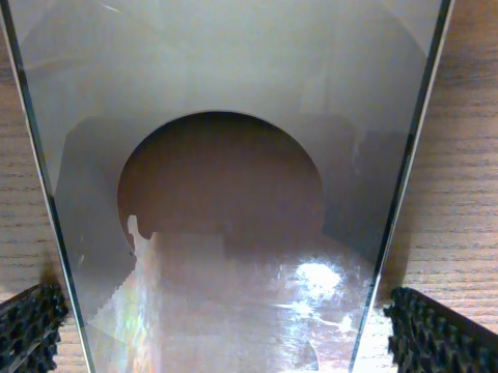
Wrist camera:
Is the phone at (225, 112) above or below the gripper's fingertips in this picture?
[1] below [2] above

2

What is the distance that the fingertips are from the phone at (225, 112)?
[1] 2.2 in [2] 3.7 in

1

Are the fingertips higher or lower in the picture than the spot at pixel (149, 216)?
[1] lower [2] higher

1

